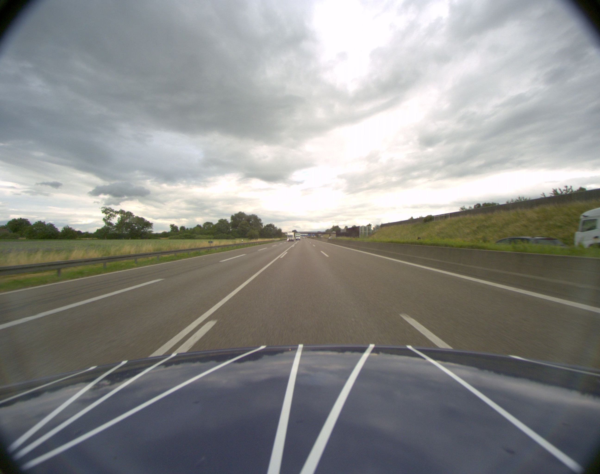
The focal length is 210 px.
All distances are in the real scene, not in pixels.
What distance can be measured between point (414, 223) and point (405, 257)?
221 feet

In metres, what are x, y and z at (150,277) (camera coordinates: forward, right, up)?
(9.36, -6.70, -1.71)

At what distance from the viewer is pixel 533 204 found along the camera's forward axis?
115 feet

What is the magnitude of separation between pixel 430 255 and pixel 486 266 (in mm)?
3174

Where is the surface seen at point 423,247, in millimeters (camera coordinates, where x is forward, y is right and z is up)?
(11319, 6601, -411)

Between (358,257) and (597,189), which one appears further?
(597,189)

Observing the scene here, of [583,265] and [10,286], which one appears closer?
[583,265]

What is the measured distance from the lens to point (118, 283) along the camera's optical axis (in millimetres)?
8212

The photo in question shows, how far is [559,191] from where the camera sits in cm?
3652

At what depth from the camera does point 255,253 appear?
73.1 feet

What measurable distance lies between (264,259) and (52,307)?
10899 millimetres

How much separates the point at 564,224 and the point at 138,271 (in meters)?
45.0

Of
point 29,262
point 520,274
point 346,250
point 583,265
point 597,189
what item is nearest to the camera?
point 583,265

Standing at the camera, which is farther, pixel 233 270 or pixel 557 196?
pixel 557 196

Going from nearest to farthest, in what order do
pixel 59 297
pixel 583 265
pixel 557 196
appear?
pixel 583 265, pixel 59 297, pixel 557 196

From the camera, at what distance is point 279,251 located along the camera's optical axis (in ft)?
77.2

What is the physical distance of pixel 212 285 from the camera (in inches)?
299

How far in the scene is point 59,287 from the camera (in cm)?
787

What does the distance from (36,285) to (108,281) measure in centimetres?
206

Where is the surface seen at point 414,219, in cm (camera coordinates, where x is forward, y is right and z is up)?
(7296, 3925, 683)

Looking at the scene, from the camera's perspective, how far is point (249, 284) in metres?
7.61

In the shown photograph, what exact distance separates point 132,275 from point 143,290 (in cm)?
405

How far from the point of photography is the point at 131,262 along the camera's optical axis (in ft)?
48.4
